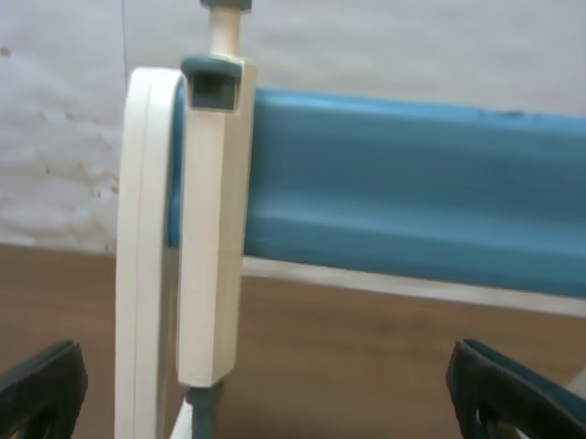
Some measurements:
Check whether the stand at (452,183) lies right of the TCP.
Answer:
yes
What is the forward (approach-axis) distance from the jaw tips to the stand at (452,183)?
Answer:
7.9 centimeters
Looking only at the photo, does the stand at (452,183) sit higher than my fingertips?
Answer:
yes
